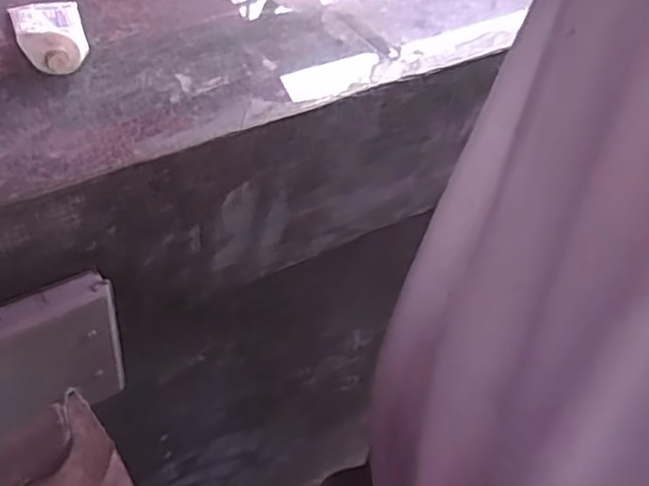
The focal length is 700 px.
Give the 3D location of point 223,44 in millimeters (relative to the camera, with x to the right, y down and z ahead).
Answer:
(-68, -131, 468)

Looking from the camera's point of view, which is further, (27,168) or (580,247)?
(27,168)

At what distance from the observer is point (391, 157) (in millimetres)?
514

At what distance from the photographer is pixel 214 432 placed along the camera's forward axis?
0.749 metres

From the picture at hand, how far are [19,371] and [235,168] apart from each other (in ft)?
0.580

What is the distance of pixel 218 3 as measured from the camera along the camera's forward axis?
50.6 cm

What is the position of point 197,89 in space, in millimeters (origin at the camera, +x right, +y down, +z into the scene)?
(-78, -94, 429)

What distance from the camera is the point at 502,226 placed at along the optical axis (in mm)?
275

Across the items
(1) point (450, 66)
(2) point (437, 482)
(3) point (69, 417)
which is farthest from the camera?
(1) point (450, 66)

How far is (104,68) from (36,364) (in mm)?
188

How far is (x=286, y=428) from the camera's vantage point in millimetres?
857

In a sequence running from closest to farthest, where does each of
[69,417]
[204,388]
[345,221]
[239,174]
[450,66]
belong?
[69,417] < [239,174] < [450,66] < [345,221] < [204,388]

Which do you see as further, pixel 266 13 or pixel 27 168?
pixel 266 13

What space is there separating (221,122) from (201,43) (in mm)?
87

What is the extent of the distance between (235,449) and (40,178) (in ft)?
1.720

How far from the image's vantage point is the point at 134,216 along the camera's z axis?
0.400 meters

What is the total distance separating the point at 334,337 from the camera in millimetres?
777

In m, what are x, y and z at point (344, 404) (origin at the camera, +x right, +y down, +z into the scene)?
(0.024, 0.214, 0.930)

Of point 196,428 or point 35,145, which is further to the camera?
point 196,428

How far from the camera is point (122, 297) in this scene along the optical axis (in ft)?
1.456

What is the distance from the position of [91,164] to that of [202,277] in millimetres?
136

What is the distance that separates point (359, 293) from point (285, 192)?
294mm

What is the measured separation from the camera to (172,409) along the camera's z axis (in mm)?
659
